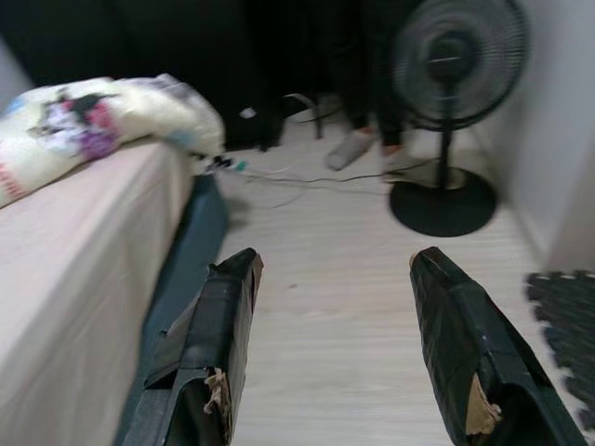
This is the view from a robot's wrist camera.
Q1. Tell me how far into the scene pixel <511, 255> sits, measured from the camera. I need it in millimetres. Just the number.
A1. 995

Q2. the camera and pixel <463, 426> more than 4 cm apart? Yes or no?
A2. Yes.

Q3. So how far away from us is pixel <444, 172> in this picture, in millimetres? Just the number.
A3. 1143

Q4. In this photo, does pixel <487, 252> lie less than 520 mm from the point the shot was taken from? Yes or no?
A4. No.

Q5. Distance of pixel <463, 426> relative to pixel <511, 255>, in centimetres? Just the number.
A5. 106.7

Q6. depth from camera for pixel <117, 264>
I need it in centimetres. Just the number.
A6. 70.9

